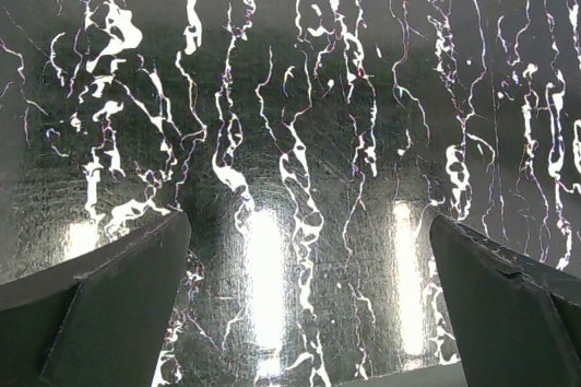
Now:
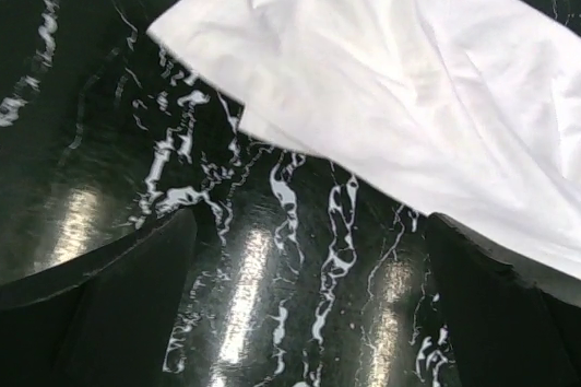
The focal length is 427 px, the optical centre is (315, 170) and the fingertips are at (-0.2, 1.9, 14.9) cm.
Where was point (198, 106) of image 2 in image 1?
[114, 116]
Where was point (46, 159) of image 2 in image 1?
out of view
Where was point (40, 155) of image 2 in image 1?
out of view
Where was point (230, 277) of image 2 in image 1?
[202, 275]
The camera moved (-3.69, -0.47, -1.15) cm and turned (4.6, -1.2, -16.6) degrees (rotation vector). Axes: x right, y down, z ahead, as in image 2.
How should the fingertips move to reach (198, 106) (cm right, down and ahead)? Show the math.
Same point in image 1: (114, 116)
Lens distortion: small
Corrected for the turn = (114, 116) rotated by (-4.6, 1.2, 16.6) degrees = (145, 98)
Disparity in x = 145 - 198 = -53 px
Pixels from centre = 145 - 315 = -170 px
Depth = (focal length × move right - pixels from centre × move ahead) / disparity = (427 × (-3.69) - (-170) × (-1.15)) / (-53) = (-1575.63 - 195.5) / (-53) = -1771.13 / (-53) = 33.4 cm
Right of the camera = (x - centre x) × depth / focal length = (198 - 315) × 33.4 / 427 = -9.2 cm
Down from the camera = (y - centre y) × depth / focal length = (106 - 170) × 33.4 / 427 = -5.0 cm
From the fingertips = (right, down, depth) - fingertips = (-9.2, -5.0, 33.4) - (-0.2, 1.9, 14.9) = (-9.0, -6.9, 18.5) cm
Would closing now pinch that exact spot? no
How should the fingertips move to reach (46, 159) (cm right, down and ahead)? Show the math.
Same point in image 1: out of view, so can't triangulate
Depth by eye ≈ 29.7 cm
Right of the camera ≈ -18.9 cm
Down from the camera ≈ -0.8 cm
From the fingertips = (right, down, depth) - fingertips = (-18.9, -0.8, 29.7) - (-0.2, 1.9, 14.9) = (-18.7, -2.7, 14.8) cm
Would closing now pinch that exact spot? no
